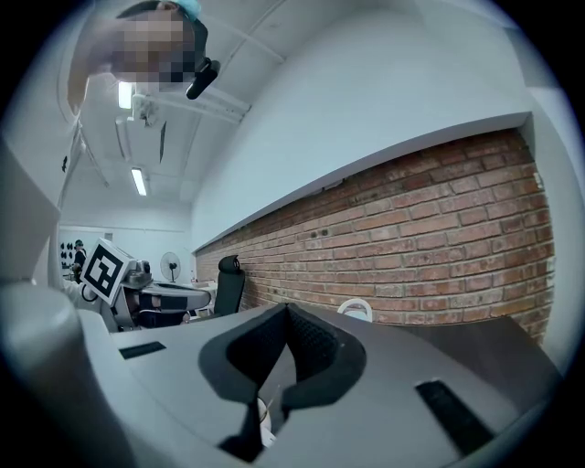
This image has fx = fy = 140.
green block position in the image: Not in the image.
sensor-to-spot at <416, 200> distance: 42.0 cm.
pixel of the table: <354, 309>
